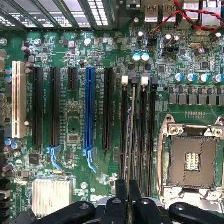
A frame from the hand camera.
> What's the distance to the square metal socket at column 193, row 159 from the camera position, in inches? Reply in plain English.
Along the camera's viewing axis, the square metal socket at column 193, row 159 is 8.6 in out.
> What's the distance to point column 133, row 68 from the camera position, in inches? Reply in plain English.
Along the camera's viewing axis, point column 133, row 68 is 8.7 in out.
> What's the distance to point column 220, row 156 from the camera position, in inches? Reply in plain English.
Along the camera's viewing axis, point column 220, row 156 is 8.5 in out.
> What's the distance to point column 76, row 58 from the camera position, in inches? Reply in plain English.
Along the camera's viewing axis, point column 76, row 58 is 8.8 in out.
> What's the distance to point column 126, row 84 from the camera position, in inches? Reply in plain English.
Along the camera's viewing axis, point column 126, row 84 is 8.1 in out.
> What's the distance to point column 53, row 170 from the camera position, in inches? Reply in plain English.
Along the camera's viewing axis, point column 53, row 170 is 9.1 in out.
